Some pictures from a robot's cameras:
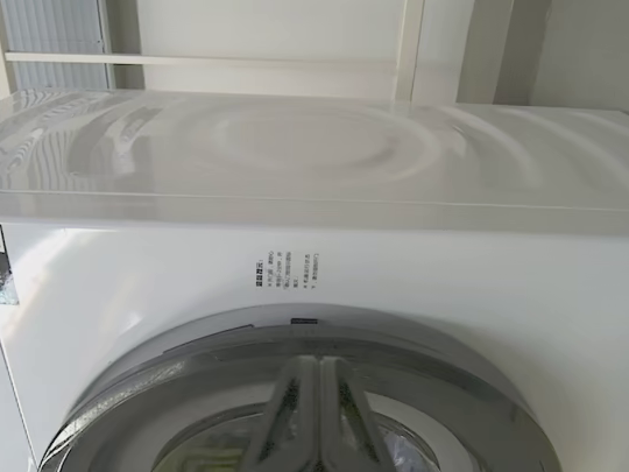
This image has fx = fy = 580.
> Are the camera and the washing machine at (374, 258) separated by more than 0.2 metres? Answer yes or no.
Yes
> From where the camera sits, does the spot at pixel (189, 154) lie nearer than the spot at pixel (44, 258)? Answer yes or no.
No
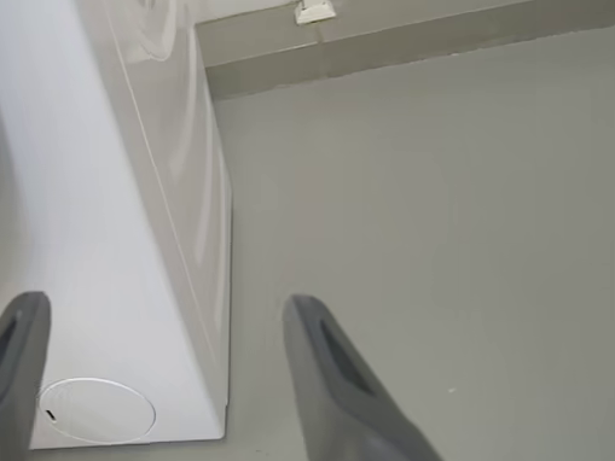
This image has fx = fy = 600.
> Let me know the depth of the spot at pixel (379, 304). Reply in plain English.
It's roughly 0.692 metres from the lens.
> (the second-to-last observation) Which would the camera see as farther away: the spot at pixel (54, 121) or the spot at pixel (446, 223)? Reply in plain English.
It's the spot at pixel (54, 121).
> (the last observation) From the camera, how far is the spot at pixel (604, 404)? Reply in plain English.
Around 0.589 metres.
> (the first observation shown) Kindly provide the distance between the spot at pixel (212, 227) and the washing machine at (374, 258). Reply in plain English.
Just about 0.120 metres.
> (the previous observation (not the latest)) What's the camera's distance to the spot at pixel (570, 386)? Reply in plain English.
Somewhere near 0.475 metres.
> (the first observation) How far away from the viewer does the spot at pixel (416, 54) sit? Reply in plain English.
Estimated at 1.109 metres.
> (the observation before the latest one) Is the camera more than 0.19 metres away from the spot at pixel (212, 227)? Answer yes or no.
Yes
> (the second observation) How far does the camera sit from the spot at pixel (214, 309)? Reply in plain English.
Looks like 0.594 metres.
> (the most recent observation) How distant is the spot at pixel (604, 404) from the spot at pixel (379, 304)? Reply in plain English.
The distance is about 0.213 metres.
